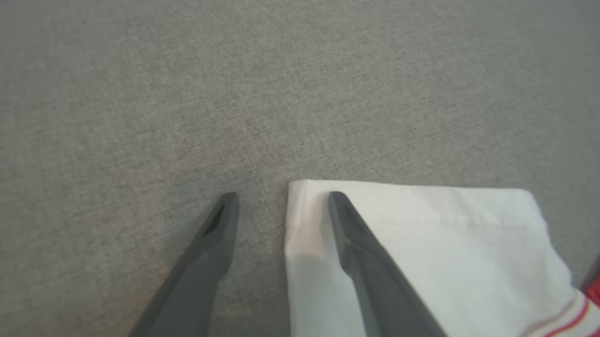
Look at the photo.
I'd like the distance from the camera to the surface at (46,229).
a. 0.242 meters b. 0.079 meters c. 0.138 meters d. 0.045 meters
b. 0.079 meters
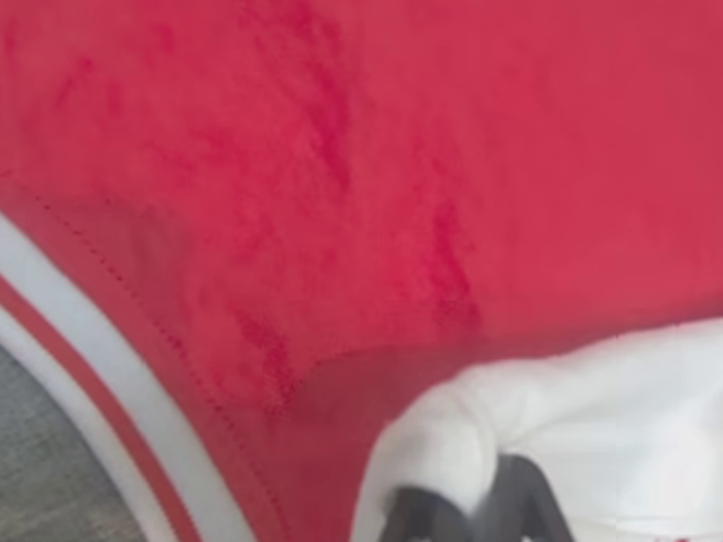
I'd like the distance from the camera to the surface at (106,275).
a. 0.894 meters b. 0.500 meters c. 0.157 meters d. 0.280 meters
c. 0.157 meters
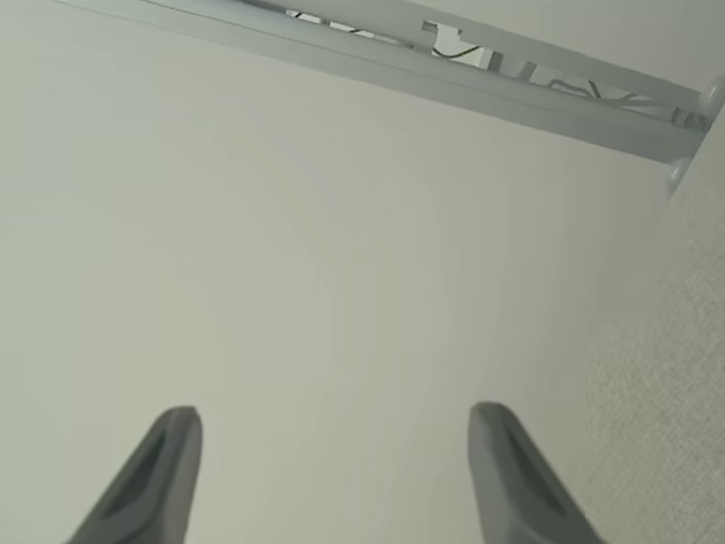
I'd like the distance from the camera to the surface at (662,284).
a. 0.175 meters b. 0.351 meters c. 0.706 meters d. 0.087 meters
b. 0.351 meters
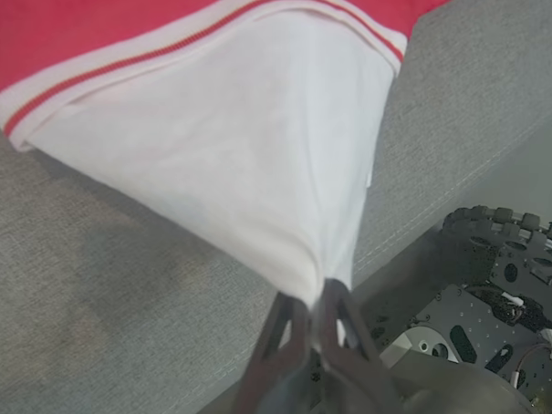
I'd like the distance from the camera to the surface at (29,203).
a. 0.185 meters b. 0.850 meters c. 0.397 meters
a. 0.185 meters
